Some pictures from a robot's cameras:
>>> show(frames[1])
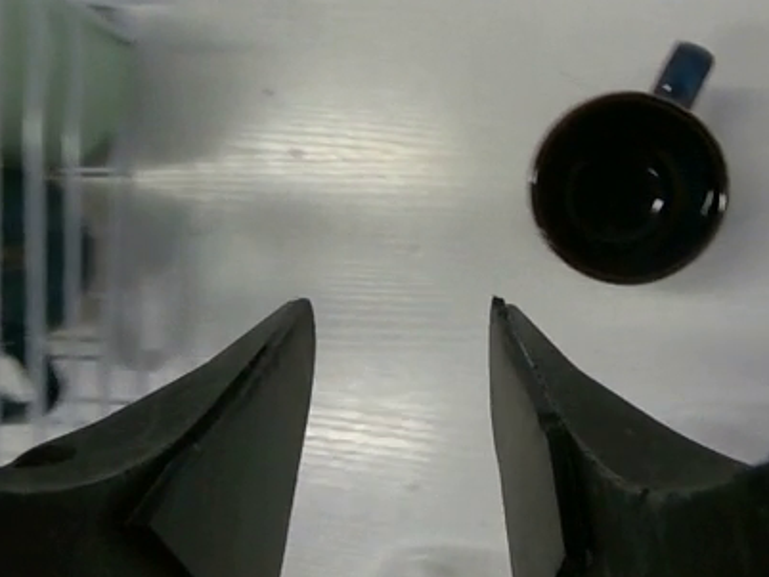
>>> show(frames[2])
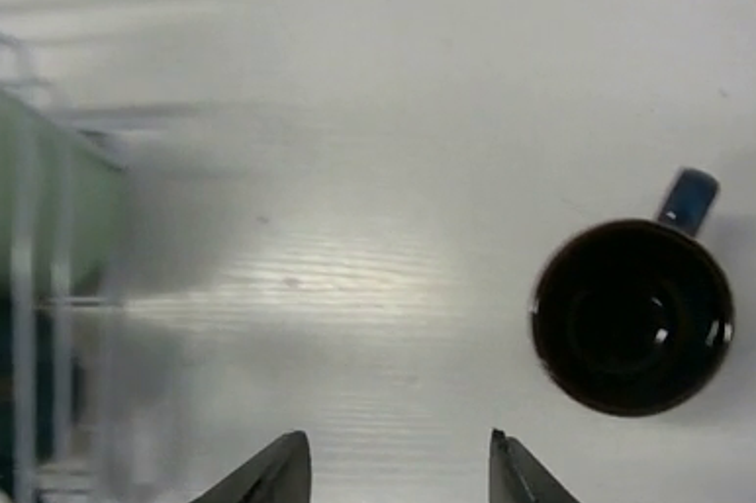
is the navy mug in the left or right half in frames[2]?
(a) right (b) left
(a)

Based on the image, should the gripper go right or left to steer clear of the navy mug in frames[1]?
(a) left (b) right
(a)

